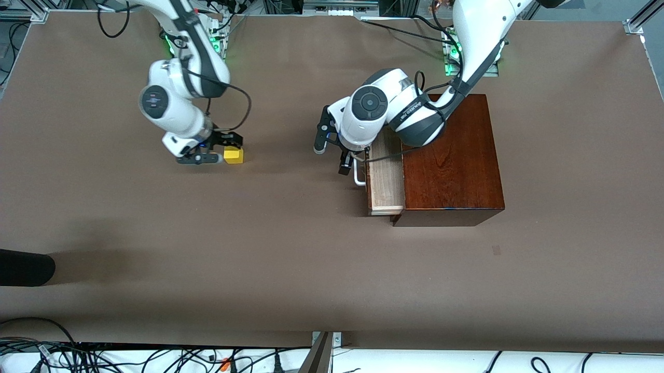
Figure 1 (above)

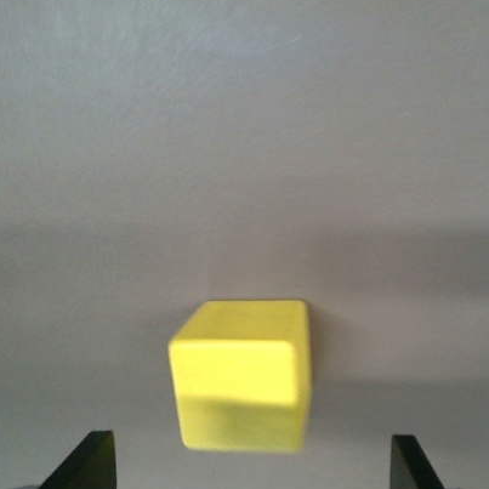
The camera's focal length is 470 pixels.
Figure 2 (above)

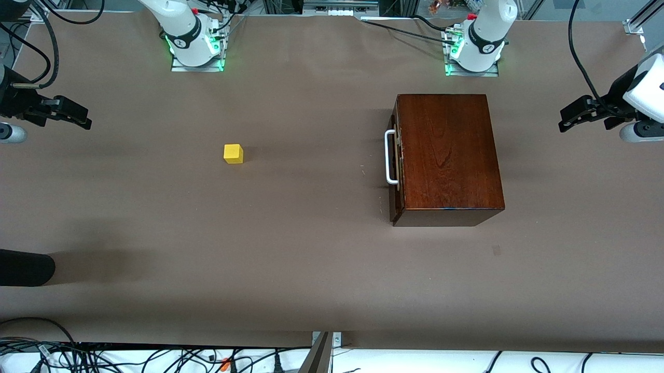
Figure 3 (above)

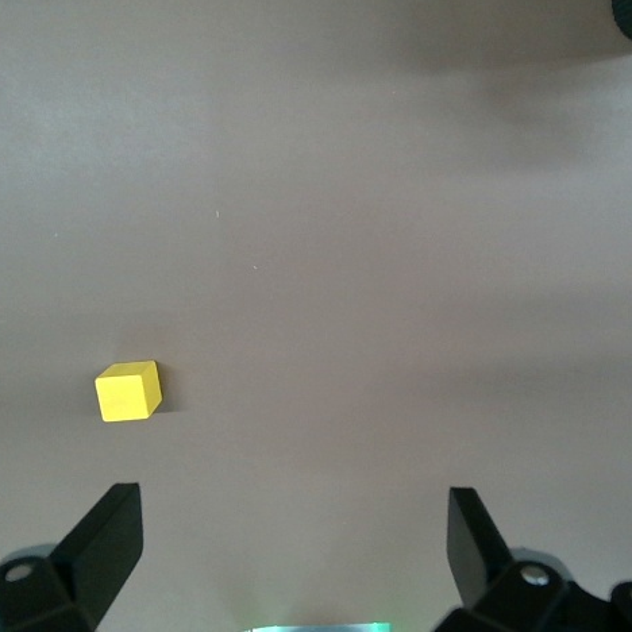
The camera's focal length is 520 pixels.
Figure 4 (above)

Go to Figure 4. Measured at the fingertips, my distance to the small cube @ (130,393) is 41.7 cm.
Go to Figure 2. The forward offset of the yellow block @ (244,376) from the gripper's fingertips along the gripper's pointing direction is 1.0 cm.
